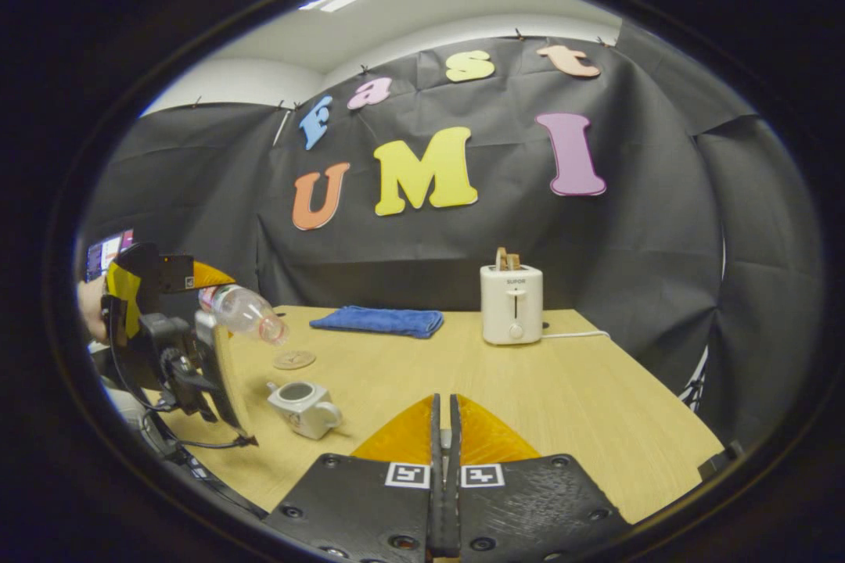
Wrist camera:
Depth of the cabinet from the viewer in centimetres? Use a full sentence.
I can't tell, because I don't see any cabinet.
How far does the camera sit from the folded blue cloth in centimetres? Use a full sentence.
The distance from the camera to the folded blue cloth is 59.7 cm.
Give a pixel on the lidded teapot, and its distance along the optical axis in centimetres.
I can't spot any lidded teapot.
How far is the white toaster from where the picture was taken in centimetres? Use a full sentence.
In this image, the depth of the white toaster is roughly 44.5 cm.
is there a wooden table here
yes
